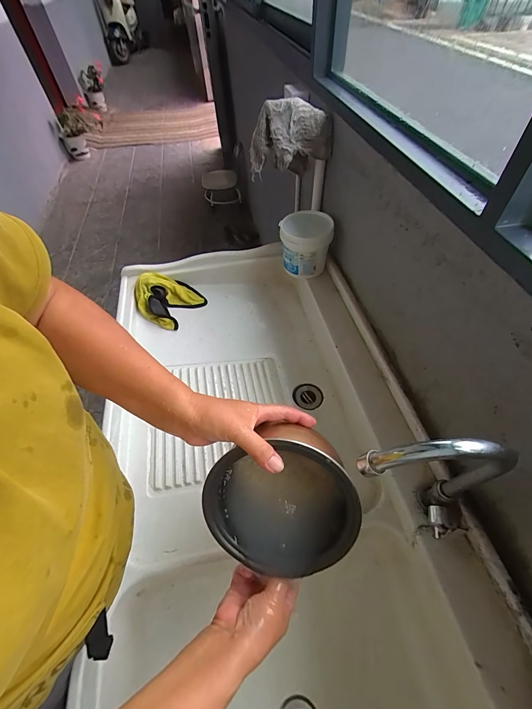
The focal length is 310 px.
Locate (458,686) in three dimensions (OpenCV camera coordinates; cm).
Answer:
(28.4, 49.0, 45.6)

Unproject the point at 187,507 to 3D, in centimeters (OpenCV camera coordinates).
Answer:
(-13.3, 26.1, 52.7)

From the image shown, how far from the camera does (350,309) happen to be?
0.719 m

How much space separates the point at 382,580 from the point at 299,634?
177mm

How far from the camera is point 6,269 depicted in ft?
0.817

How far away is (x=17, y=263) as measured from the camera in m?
0.261

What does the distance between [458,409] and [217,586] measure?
0.502 meters

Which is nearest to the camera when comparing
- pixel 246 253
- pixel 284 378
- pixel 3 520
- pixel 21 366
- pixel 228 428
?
pixel 3 520

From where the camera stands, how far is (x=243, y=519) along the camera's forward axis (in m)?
0.377

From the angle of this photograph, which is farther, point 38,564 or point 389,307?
point 389,307

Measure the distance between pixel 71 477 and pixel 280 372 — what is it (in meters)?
0.529

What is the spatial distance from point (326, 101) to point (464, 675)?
105.1 cm

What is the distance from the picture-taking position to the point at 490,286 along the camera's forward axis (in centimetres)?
34.7

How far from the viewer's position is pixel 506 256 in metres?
0.321

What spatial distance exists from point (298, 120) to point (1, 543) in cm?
79.1

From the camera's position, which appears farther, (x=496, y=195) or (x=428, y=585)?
(x=428, y=585)

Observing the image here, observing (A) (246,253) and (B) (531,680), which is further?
(A) (246,253)

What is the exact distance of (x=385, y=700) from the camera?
484 mm

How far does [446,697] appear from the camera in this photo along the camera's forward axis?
458 millimetres

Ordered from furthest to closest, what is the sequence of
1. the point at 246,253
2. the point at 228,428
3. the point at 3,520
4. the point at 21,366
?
the point at 246,253, the point at 228,428, the point at 21,366, the point at 3,520

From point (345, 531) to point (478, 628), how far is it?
24.3cm

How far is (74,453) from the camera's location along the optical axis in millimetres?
245

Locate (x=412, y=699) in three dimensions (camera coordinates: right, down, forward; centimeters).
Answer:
(22.5, 52.9, 47.4)
